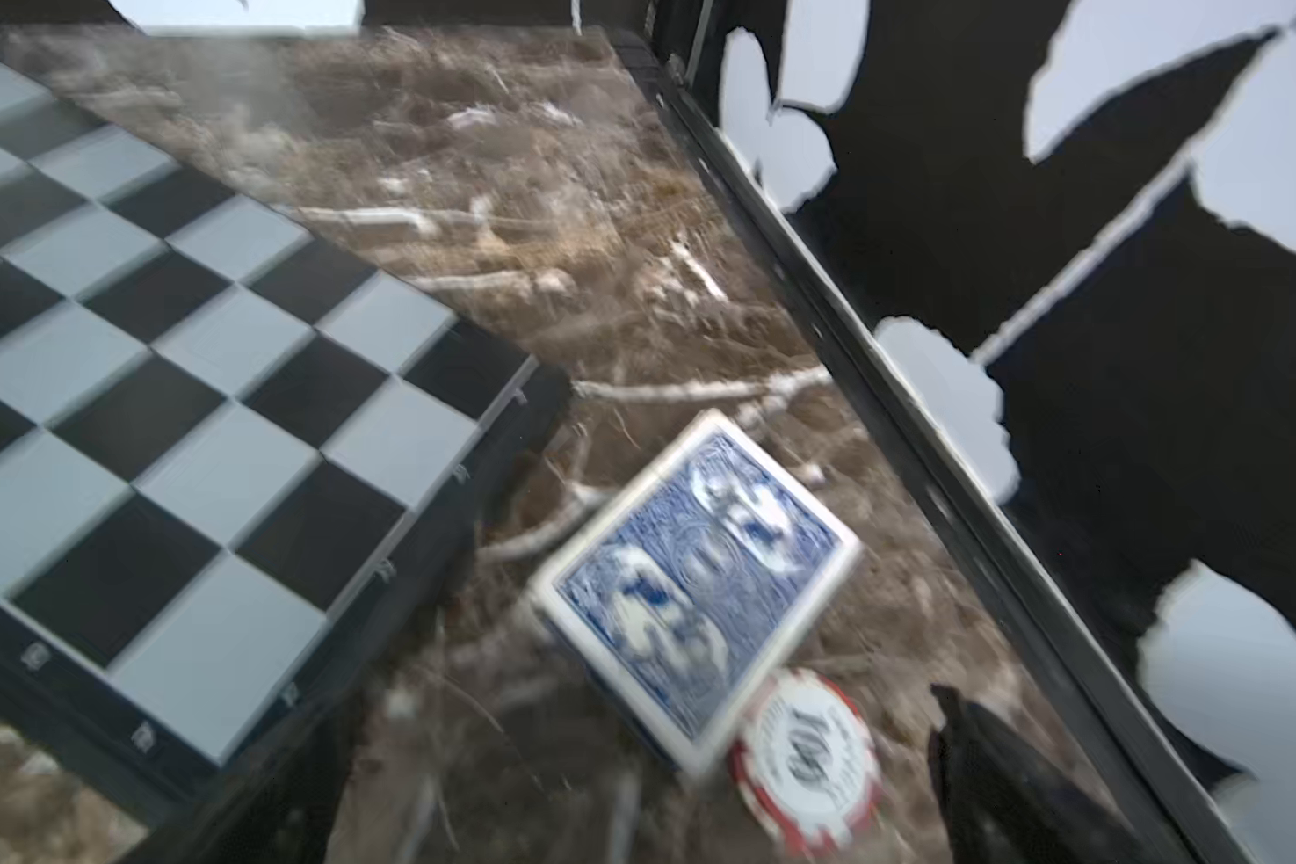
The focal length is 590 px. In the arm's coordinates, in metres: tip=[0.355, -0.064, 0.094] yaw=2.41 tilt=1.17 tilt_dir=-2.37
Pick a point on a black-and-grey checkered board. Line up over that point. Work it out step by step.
Black-and-grey checkered board: at (129, 396)
Going straight down, the gripper lands at: (584, 804)
Gap right in the picture: about -0.141 m
Gap up in the picture: about 0.083 m
Picture right, in the arm's axes = (cos(yaw), sin(yaw)) = (cos(2.41), sin(2.41)) = (-0.744, 0.668)
Picture up, in the arm's axes = (-sin(yaw), cos(yaw)) = (-0.668, -0.744)
Move = gap right * picture right + gap up * picture up = -0.141 * (-0.744, 0.668) + 0.083 * (-0.668, -0.744) = (0.049, -0.156) m
New position = tip + move = (0.355, -0.064) + (0.049, -0.156) = (0.404, -0.220) m
Distance to move = sqrt(0.049^2 + (-0.156)^2) = 0.164 m
Lined up to begin with (within 0.02 m)? 0.164 >= 0.02, so no
